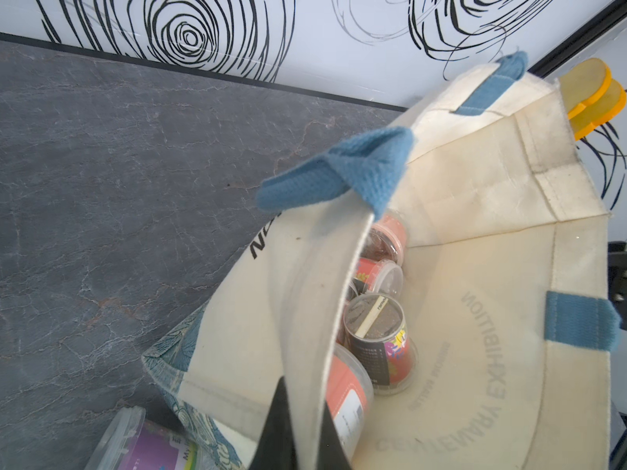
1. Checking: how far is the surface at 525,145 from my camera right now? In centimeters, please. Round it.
25 centimeters.
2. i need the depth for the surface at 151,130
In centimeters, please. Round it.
31 centimeters.
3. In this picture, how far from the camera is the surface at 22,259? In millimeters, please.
213 millimeters.
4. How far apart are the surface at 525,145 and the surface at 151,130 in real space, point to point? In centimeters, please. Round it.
39 centimeters.
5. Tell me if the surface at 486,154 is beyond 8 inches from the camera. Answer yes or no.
Yes.
